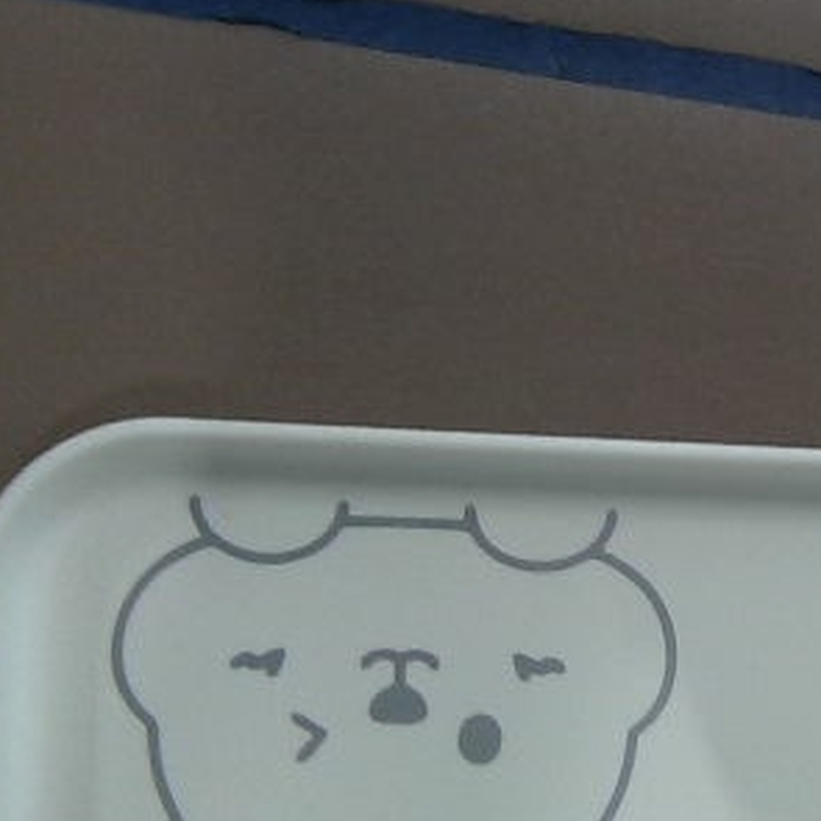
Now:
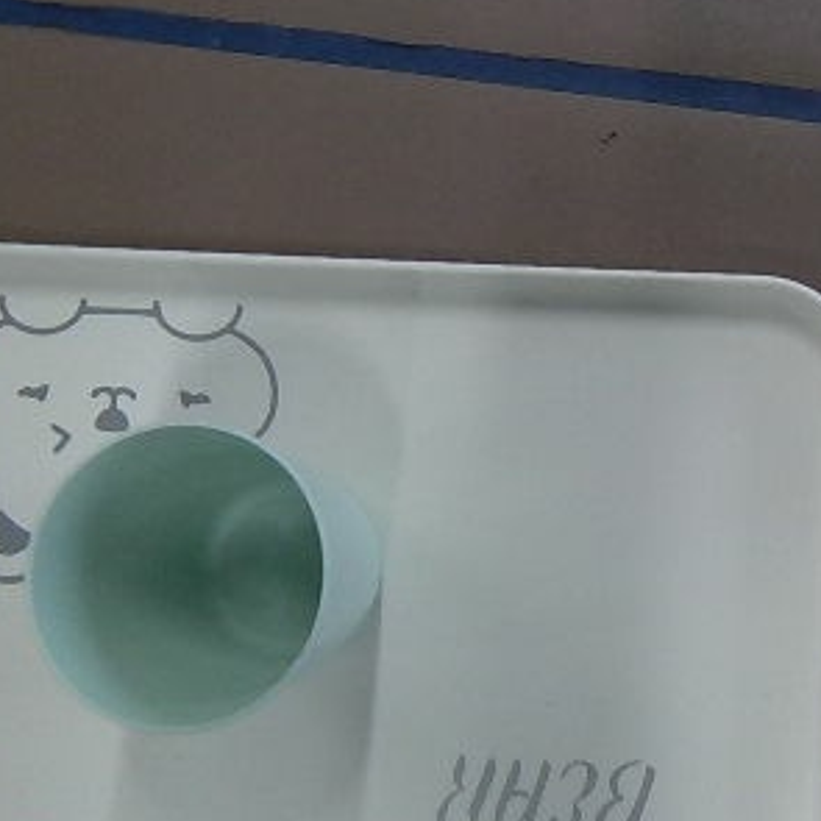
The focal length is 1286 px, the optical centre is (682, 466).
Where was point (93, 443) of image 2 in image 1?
[366, 744]
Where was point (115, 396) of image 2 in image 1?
[402, 665]
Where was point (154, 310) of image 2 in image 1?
[466, 521]
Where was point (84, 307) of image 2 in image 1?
[345, 516]
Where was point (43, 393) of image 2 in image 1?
[275, 663]
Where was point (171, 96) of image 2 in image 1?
[479, 155]
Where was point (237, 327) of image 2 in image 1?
[608, 547]
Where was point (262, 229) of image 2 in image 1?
[640, 384]
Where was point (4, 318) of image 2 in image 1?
[201, 536]
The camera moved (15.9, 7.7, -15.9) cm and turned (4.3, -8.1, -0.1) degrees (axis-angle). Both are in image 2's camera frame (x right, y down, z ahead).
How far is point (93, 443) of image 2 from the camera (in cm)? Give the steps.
Same point in image 1: (366, 744)
Lens distortion: small
Without the rotation = (366, 744) rotated by (-4.3, 8.1, 0.1) degrees = (549, 838)
Shift in x = 549 - 93 = 456 px
Pixels from centre = 549 - 682 = -133 px
Depth = (focal length · move right - pixels from centre · move ahead) / shift = (1286 · 15.9 - (-133) · (-15.9)) / 456 = (20447.4 - 2114.7) / 456 = 18332.7 / 456 = 40.2 cm
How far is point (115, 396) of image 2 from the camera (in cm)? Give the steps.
Same point in image 1: (402, 665)
Lens distortion: small
Without the rotation = (402, 665) rotated by (-4.3, 8.1, 0.1) degrees = (585, 760)
Shift in x = 585 - 115 = 470 px
Pixels from centre = 585 - 682 = -97 px
Depth = (focal length · move right - pixels from centre · move ahead) / shift = (1286 · 15.9 - (-97) · (-15.9)) / 470 = (20447.4 - 1542.3) / 470 = 18905.1 / 470 = 40.2 cm
